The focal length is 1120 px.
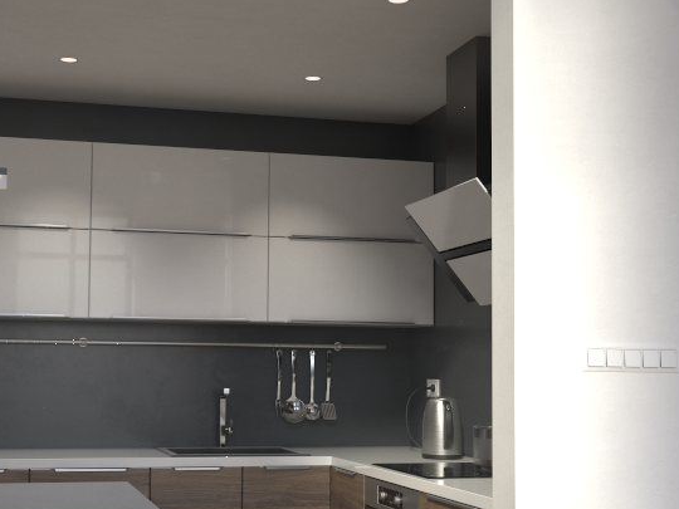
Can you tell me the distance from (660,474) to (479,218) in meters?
1.24

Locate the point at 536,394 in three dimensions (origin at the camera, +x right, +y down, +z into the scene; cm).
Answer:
(57, 40, 324)

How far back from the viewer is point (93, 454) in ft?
15.8

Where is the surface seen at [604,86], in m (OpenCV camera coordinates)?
(0.79, -0.50, 3.41)

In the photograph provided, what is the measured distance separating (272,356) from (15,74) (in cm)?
180

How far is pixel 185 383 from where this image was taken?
533 cm

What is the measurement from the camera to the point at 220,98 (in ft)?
17.2

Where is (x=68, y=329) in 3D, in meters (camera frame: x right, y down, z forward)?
(-1.28, 0.36, 5.19)

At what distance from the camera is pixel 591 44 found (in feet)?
11.2

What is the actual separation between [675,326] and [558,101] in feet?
2.49

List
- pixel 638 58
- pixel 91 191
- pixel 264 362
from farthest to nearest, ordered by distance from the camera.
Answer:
pixel 264 362
pixel 91 191
pixel 638 58

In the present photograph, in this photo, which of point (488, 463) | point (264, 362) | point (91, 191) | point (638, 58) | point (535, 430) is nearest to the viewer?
point (535, 430)

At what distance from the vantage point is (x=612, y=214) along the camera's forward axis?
337 cm

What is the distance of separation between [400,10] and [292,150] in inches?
67.2

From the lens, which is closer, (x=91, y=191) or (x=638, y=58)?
(x=638, y=58)

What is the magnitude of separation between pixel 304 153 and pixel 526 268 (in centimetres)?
253

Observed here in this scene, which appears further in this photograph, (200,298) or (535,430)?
(200,298)

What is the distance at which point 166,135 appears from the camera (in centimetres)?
543

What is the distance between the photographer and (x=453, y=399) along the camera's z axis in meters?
4.88

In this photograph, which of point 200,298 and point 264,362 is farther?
point 264,362

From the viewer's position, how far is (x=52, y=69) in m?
4.74

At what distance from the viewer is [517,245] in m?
3.27

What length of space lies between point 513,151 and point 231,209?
6.96 feet
